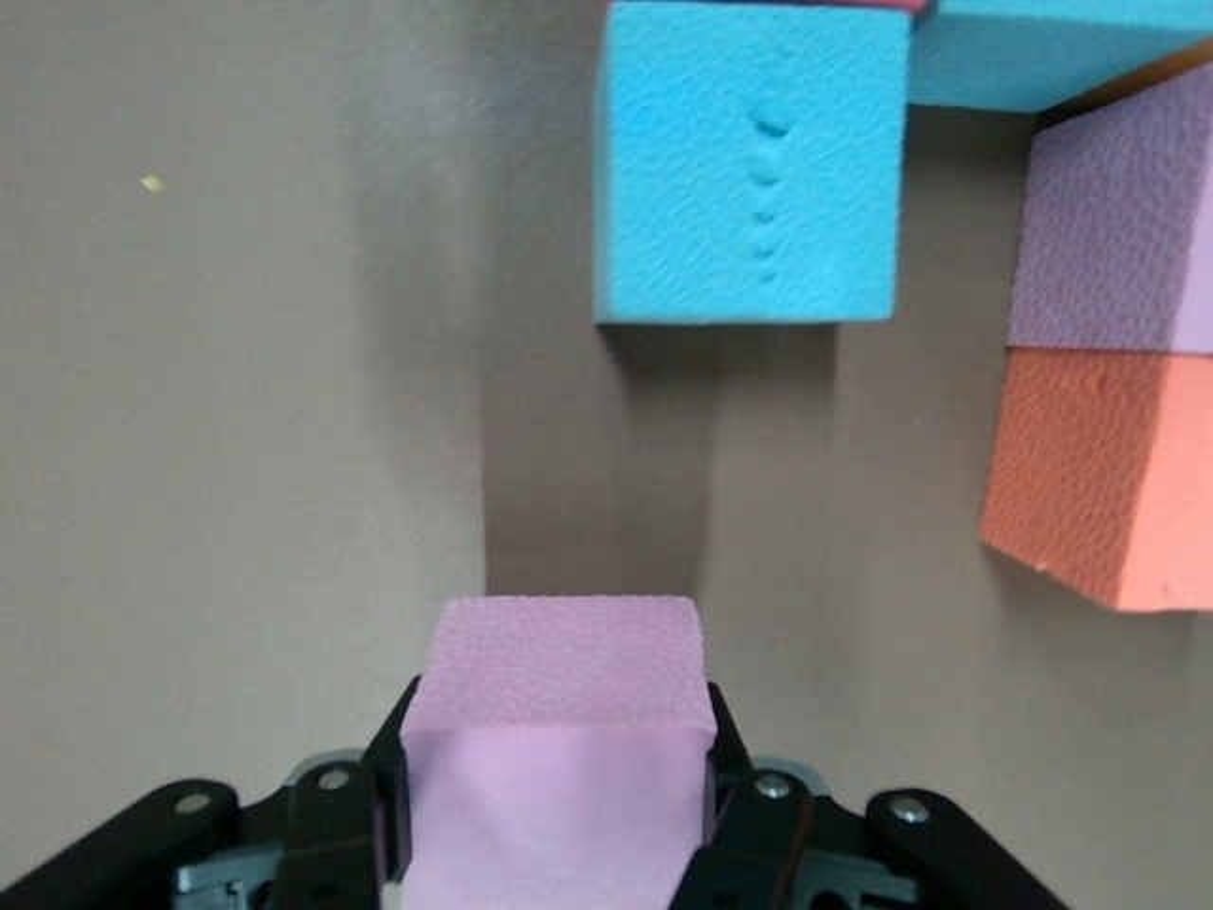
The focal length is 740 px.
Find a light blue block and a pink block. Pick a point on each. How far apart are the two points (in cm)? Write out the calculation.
Light blue block: at (751, 122), depth ~ 14.2 cm
Pink block: at (558, 734), depth ~ 12.3 cm
Gap in the image plane ~ 11.7 cm
Depth gap = 14.2 - 12.3 = 1.9 cm
Total distance = sqrt(gap in the image plane**2 + depth gap**2) = sqrt(11.7**2 + 1.9**2) = 11.9 cm
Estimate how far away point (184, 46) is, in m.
0.186
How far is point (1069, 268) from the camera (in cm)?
18.8
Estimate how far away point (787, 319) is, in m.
0.150
